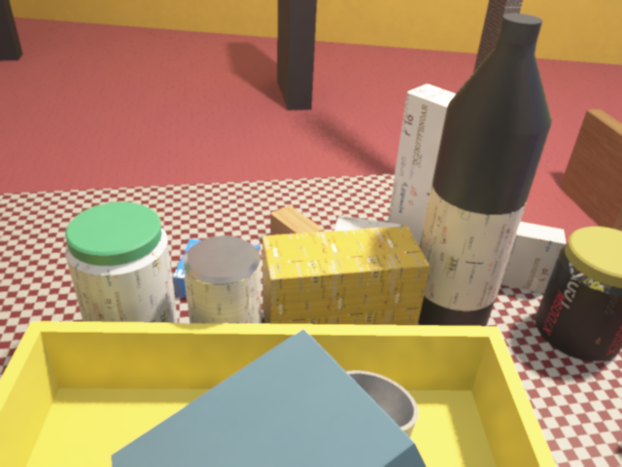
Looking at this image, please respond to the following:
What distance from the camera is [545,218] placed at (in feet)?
6.387

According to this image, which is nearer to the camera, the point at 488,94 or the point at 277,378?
the point at 277,378

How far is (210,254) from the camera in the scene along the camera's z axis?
481 millimetres

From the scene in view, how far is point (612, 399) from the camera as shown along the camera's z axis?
0.530 metres

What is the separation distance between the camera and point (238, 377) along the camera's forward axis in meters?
0.402

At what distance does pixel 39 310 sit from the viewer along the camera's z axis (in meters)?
0.590

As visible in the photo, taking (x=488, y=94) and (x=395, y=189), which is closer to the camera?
(x=488, y=94)

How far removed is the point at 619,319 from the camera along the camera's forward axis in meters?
0.526

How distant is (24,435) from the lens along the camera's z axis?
0.439m

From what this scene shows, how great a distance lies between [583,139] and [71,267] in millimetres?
1925

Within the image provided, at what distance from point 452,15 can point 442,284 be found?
314.1cm

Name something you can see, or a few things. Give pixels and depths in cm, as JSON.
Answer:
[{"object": "jar", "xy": [120, 265], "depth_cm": 46.4}, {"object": "can", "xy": [223, 281], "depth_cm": 45.7}]

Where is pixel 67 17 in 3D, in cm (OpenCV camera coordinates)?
(-154.3, -137.0, 355.4)

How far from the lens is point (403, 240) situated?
0.550 m

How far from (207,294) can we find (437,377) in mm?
223

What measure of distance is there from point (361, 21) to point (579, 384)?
3176 mm

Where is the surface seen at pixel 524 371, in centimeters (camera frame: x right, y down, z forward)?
(21.0, 13.6, 55.3)
